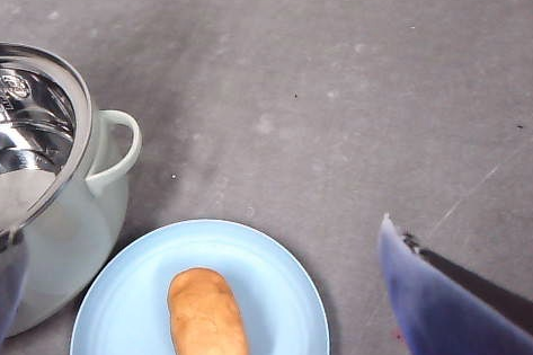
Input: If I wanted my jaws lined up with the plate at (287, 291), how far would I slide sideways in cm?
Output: right 6.8 cm
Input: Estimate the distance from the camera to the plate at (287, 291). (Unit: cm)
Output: 42.6 cm
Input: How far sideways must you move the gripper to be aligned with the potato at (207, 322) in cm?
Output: right 0.1 cm
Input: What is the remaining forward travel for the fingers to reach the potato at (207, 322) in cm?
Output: 18.0 cm
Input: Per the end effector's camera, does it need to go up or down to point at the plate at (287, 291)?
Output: down
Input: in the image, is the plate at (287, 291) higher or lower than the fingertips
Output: lower
